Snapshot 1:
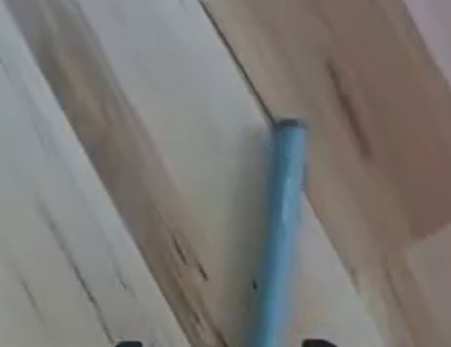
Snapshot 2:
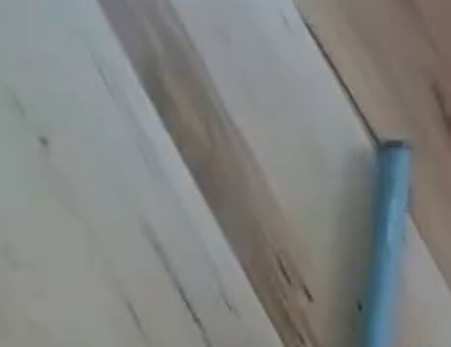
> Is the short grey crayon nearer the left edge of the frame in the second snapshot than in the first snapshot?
No.
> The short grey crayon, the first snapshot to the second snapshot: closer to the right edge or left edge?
Right edge.
